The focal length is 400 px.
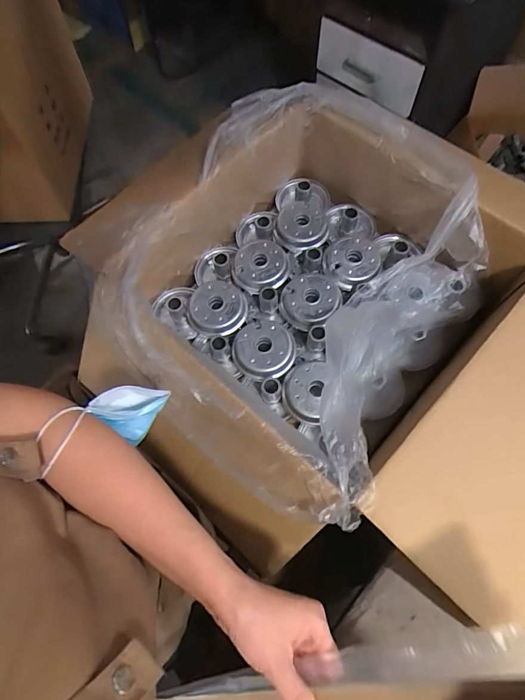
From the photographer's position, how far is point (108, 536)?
350 millimetres

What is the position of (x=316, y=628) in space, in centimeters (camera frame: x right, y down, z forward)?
(4.4, 22.4, 32.6)

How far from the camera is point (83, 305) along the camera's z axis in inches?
54.83

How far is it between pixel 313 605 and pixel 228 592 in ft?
0.237

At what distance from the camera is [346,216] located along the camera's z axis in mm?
658

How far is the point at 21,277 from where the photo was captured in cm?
152.1

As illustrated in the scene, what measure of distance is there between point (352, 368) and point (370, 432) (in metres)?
0.163

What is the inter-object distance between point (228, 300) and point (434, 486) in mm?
361

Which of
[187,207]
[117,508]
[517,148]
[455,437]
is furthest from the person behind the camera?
[517,148]

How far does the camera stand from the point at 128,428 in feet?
1.487

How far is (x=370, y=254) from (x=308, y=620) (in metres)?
0.492

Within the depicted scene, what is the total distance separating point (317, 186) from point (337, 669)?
2.212 feet

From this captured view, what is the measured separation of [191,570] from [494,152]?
5.065 feet

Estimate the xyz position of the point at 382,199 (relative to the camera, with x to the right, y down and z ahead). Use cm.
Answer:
(19.7, -24.7, 66.4)

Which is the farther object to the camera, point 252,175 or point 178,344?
point 252,175

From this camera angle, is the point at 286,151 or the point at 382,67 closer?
the point at 286,151

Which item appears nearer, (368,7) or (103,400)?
(103,400)

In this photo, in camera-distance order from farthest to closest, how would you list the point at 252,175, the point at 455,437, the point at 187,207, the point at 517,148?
1. the point at 517,148
2. the point at 252,175
3. the point at 187,207
4. the point at 455,437

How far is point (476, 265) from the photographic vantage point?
23.07 inches

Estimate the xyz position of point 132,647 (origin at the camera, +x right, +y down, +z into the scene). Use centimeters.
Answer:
(-8.7, 20.0, 27.3)

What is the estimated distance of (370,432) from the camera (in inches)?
22.06

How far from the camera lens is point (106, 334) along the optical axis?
1.790 ft

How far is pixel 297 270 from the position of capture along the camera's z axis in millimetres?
672
